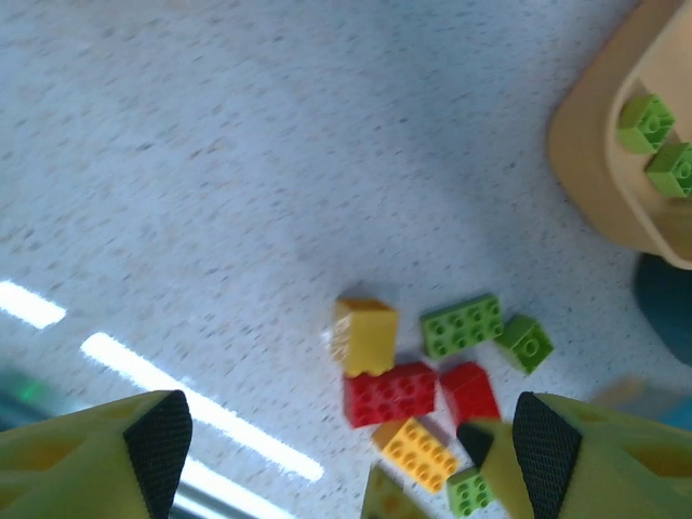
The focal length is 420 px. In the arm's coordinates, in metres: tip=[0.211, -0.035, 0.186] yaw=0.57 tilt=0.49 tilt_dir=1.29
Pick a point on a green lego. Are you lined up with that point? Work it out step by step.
Green lego: pixel (644, 123)
Where the gripper would land: (244, 273)
Error right in the image ≈ 0.294 m
Error up in the image ≈ 0.101 m
Image right, in the arm's axes = (cos(yaw), sin(yaw)) = (cos(0.57), sin(0.57)) = (0.842, 0.540)
Image up, in the arm's axes = (-sin(yaw), cos(yaw)) = (-0.540, 0.842)
Move = error right × image right + error up × image up = 0.294 × (0.842, 0.540) + 0.101 × (-0.540, 0.842) = (0.193, 0.244) m
Goal = tip + move = (0.211, -0.035) + (0.193, 0.244) = (0.404, 0.209) m
Distance to move = √(0.193² + 0.244²) = 0.311 m
Lined up (within 0.02 m)? 0.311 ≥ 0.02, so no
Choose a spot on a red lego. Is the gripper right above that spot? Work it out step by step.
Red lego: pixel (402, 394)
Where the gripper would land: (244, 273)
Error right in the image ≈ 0.099 m
Error up in the image ≈ -0.086 m
Image right, in the arm's axes = (cos(yaw), sin(yaw)) = (cos(0.57), sin(0.57)) = (0.842, 0.540)
Image up, in the arm's axes = (-sin(yaw), cos(yaw)) = (-0.540, 0.842)
Move = error right × image right + error up × image up = 0.099 × (0.842, 0.540) + (-0.086) × (-0.540, 0.842) = (0.130, -0.019) m
Goal = tip + move = (0.211, -0.035) + (0.130, -0.019) = (0.341, -0.054) m
Distance to move = √(0.130² + (-0.019)²) = 0.131 m
Lined up (within 0.02 m)? 0.131 ≥ 0.02, so no
